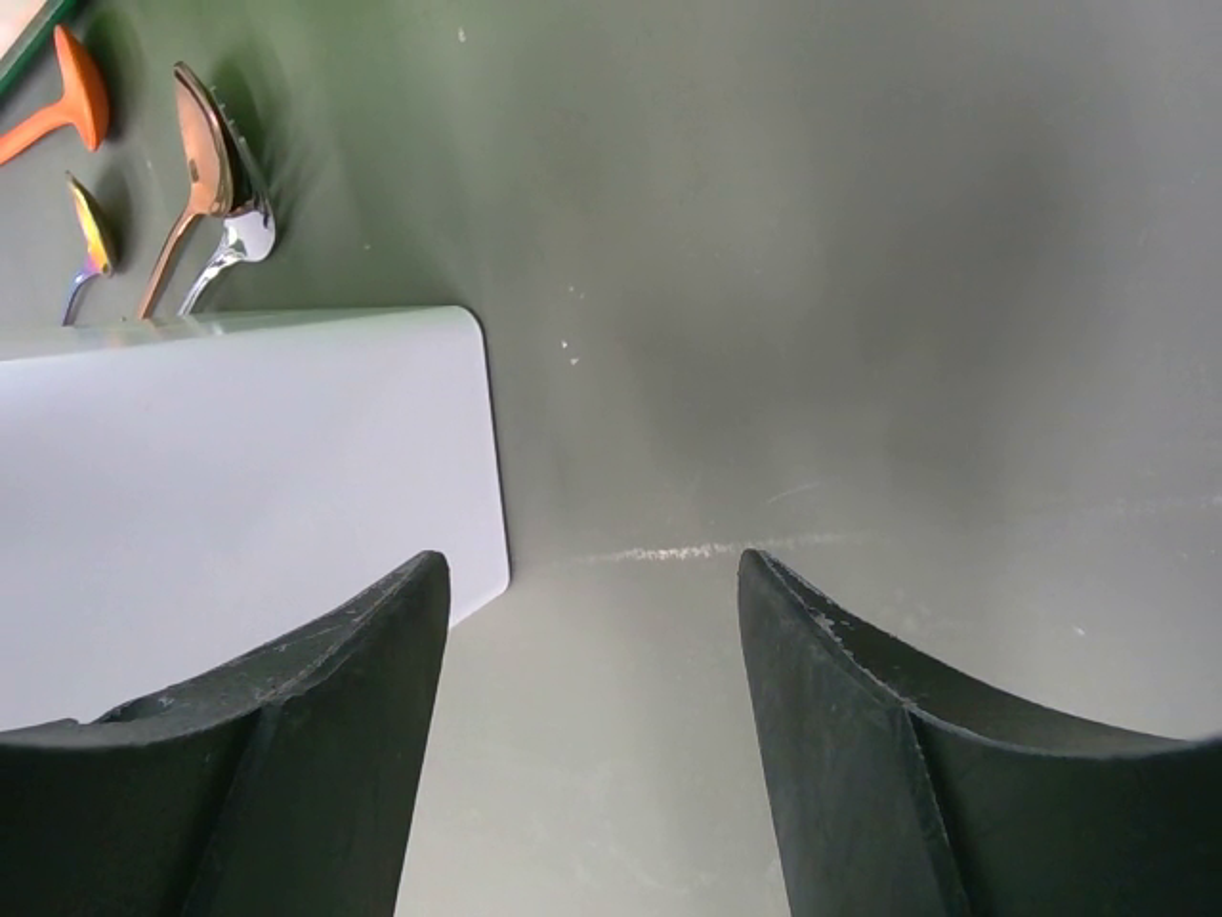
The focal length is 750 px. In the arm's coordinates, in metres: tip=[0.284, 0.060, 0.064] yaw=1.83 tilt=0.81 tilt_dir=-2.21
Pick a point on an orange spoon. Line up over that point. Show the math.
Orange spoon: pixel (83, 106)
Spot straight below the gripper: (708, 498)
Gap right in the picture: about -0.249 m
Gap up in the picture: about 0.113 m
Picture right, in the arm's axes = (cos(yaw), sin(yaw)) = (cos(1.83), sin(1.83)) = (-0.256, 0.967)
Picture up, in the arm's axes = (-sin(yaw), cos(yaw)) = (-0.967, -0.256)
Move = gap right * picture right + gap up * picture up = -0.249 * (-0.256, 0.967) + 0.113 * (-0.967, -0.256) = (-0.046, -0.270) m
Target = tip + move = (0.284, 0.060) + (-0.046, -0.270) = (0.238, -0.210) m
Length of the move = sqrt((-0.046)^2 + (-0.270)^2) = 0.274 m
Lined up before moving (within 0.02 m)? 0.274 >= 0.02, so no
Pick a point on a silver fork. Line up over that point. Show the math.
Silver fork: pixel (249, 230)
Spot straight below the gripper: (708, 498)
Gap right in the picture: about -0.165 m
Gap up in the picture: about 0.068 m
Picture right, in the arm's axes = (cos(yaw), sin(yaw)) = (cos(1.83), sin(1.83)) = (-0.256, 0.967)
Picture up, in the arm's axes = (-sin(yaw), cos(yaw)) = (-0.967, -0.256)
Move = gap right * picture right + gap up * picture up = -0.165 * (-0.256, 0.967) + 0.068 * (-0.967, -0.256) = (-0.024, -0.177) m
Target = tip + move = (0.284, 0.060) + (-0.024, -0.177) = (0.260, -0.117) m
Length of the move = sqrt((-0.024)^2 + (-0.177)^2) = 0.179 m
Lined up before moving (within 0.02 m)? 0.179 >= 0.02, so no
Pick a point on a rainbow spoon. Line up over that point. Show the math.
Rainbow spoon: pixel (100, 253)
Spot straight below the gripper: (708, 498)
Gap right in the picture: about -0.267 m
Gap up in the picture: about 0.061 m
Picture right, in the arm's axes = (cos(yaw), sin(yaw)) = (cos(1.83), sin(1.83)) = (-0.256, 0.967)
Picture up, in the arm's axes = (-sin(yaw), cos(yaw)) = (-0.967, -0.256)
Move = gap right * picture right + gap up * picture up = -0.267 * (-0.256, 0.967) + 0.061 * (-0.967, -0.256) = (0.009, -0.274) m
Target = tip + move = (0.284, 0.060) + (0.009, -0.274) = (0.293, -0.214) m
Length of the move = sqrt(0.009^2 + (-0.274)^2) = 0.274 m
Lined up before moving (within 0.02 m)? 0.274 >= 0.02, so no
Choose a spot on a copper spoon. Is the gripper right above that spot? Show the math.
Copper spoon: pixel (210, 167)
Spot straight below the gripper: (708, 498)
Gap right in the picture: about -0.173 m
Gap up in the picture: about 0.087 m
Picture right, in the arm's axes = (cos(yaw), sin(yaw)) = (cos(1.83), sin(1.83)) = (-0.256, 0.967)
Picture up, in the arm's axes = (-sin(yaw), cos(yaw)) = (-0.967, -0.256)
Move = gap right * picture right + gap up * picture up = -0.173 * (-0.256, 0.967) + 0.087 * (-0.967, -0.256) = (-0.040, -0.190) m
Target = tip + move = (0.284, 0.060) + (-0.040, -0.190) = (0.244, -0.130) m
Length of the move = sqrt((-0.040)^2 + (-0.190)^2) = 0.194 m
Lined up (within 0.02 m)? 0.194 >= 0.02, so no
